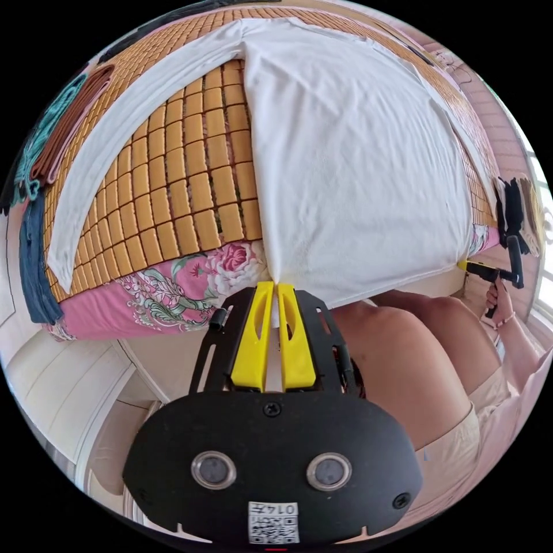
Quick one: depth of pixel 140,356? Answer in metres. About 0.835m.
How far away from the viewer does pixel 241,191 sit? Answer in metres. It's roughly 0.154m from the lens.
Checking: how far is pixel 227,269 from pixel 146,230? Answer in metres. My estimate is 0.116m.
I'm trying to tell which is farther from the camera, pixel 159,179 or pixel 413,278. The farther one is pixel 413,278.
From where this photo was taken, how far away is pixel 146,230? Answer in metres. That's 0.151m.
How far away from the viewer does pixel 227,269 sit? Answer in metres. The depth is 0.181m.
